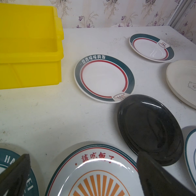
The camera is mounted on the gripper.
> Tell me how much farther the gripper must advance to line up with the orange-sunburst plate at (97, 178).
5.2 centimetres
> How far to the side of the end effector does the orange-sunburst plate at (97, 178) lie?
2.5 centimetres to the right
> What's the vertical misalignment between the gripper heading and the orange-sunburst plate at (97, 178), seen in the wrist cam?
12.0 centimetres down
